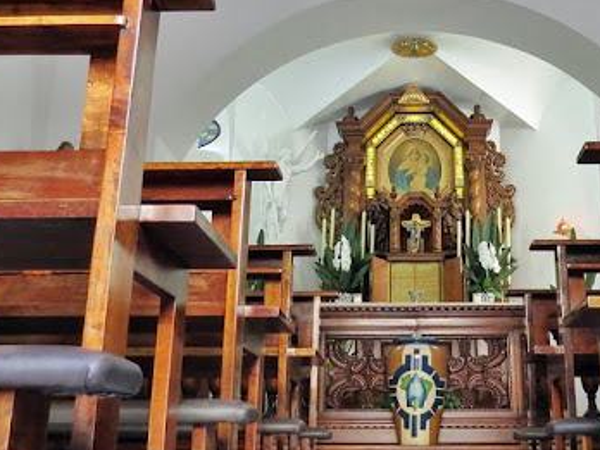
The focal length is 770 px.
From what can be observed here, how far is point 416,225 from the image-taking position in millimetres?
8013

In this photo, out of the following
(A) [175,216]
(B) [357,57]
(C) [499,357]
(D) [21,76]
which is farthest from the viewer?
(B) [357,57]

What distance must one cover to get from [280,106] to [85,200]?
24.6 ft

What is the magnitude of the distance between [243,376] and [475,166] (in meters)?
5.56

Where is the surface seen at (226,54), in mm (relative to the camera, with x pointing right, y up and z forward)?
(-359, 853, 3891)

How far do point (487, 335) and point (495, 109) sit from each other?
4800 millimetres

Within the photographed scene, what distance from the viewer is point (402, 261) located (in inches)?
302

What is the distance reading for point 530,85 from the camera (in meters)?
8.44

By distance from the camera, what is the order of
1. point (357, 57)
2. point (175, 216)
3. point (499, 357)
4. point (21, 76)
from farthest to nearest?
point (357, 57), point (499, 357), point (21, 76), point (175, 216)

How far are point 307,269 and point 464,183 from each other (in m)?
1.95

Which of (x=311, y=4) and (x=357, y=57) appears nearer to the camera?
(x=311, y=4)

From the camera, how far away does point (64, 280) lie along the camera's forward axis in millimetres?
1955

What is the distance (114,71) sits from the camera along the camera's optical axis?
1508mm

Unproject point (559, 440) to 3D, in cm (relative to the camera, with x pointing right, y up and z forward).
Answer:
(101, -84, 292)

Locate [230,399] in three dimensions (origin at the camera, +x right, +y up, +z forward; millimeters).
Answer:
(-178, -455, 2047)

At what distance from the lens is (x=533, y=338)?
3.45 m

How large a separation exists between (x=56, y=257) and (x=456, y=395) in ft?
11.1

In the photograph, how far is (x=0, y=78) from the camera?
3.46 meters

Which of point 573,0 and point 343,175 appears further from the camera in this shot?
point 343,175

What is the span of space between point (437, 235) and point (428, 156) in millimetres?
1055

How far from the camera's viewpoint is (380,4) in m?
4.06

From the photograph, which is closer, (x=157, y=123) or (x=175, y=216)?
(x=175, y=216)

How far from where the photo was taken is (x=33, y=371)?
99cm
